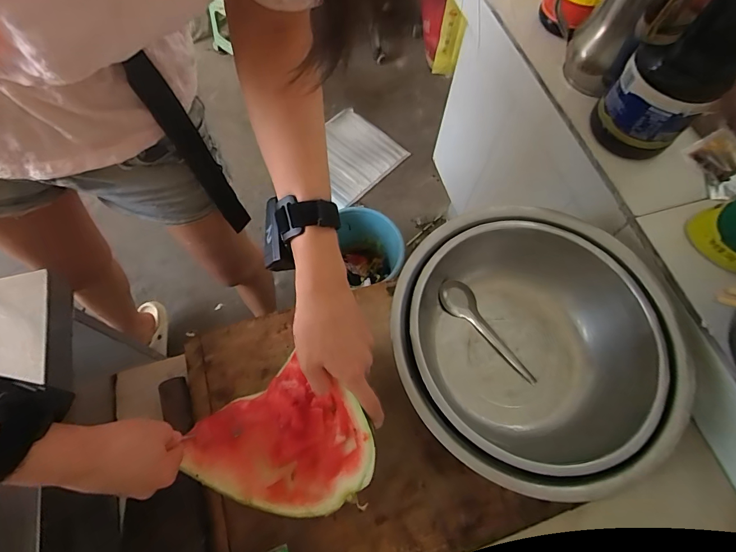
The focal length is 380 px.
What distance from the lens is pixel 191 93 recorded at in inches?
15.87

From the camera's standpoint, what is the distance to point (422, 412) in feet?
1.319

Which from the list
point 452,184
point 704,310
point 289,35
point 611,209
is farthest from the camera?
point 452,184

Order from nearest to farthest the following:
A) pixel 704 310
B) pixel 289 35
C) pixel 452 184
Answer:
pixel 289 35 → pixel 704 310 → pixel 452 184

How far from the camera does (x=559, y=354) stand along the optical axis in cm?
50.4

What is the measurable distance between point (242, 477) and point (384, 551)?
0.177 m

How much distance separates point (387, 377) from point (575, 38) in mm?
571

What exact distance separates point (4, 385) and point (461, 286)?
47.4 cm

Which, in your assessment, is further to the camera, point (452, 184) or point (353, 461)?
point (452, 184)

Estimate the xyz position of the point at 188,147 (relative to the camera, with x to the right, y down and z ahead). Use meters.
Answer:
(-0.200, -0.144, 0.429)

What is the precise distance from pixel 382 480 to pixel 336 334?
0.735 feet

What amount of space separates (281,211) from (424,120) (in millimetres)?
1437

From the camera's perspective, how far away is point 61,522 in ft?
1.197

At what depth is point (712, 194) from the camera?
0.518 m

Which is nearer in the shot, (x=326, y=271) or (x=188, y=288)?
(x=326, y=271)

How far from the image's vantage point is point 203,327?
1.214m

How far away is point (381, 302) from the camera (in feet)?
1.777

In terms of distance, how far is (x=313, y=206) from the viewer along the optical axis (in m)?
0.319

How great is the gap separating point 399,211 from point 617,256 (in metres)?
1.000

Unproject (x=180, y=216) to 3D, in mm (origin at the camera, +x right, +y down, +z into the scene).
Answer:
(-254, -80, 522)

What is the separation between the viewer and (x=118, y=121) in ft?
1.158

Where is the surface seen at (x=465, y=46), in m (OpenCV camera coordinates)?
(0.219, -0.514, 0.860)

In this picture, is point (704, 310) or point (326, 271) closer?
point (326, 271)
